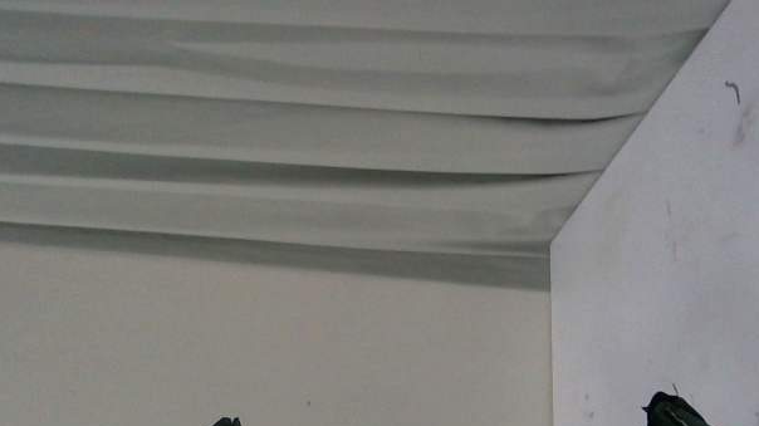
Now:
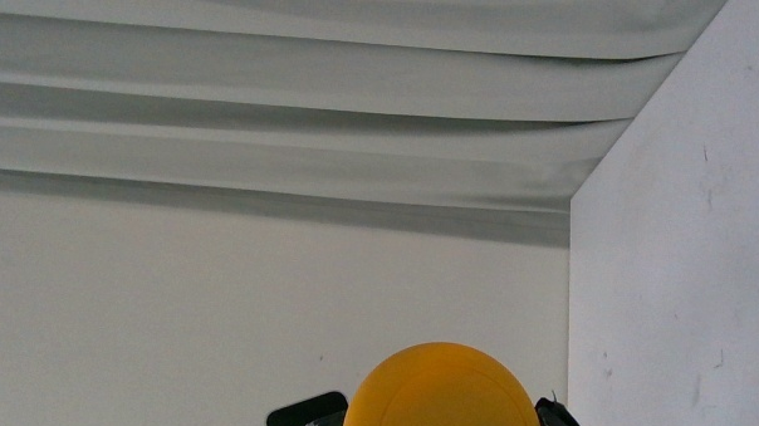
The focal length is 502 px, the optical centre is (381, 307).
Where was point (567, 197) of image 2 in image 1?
[546, 242]
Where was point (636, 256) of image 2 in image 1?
[612, 301]
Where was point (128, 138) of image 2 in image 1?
[122, 192]
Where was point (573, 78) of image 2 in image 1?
[544, 136]
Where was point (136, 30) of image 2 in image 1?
[132, 97]
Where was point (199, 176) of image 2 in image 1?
[190, 226]
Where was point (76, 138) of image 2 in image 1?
[71, 192]
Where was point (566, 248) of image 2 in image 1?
[547, 290]
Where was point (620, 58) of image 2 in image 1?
[586, 118]
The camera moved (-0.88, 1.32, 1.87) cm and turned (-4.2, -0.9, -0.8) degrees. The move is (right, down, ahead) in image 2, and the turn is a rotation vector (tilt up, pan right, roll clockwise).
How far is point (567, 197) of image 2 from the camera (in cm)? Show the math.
Match in image 1: (546, 242)
Lens distortion: small
Without the rotation = (546, 242) rotated by (4.2, 0.9, 0.8) degrees = (558, 206)
Disparity in x = 558 - 567 = -9 px, too small to triangulate
Estimated depth ~ 87.8 cm
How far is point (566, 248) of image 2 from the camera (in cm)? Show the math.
Match in image 1: (547, 290)
Lens distortion: small
Without the rotation = (547, 290) rotated by (4.2, 0.9, 0.8) degrees = (557, 255)
Disparity in x = 557 - 566 = -9 px, too small to triangulate
Estimated depth ~ 89.8 cm
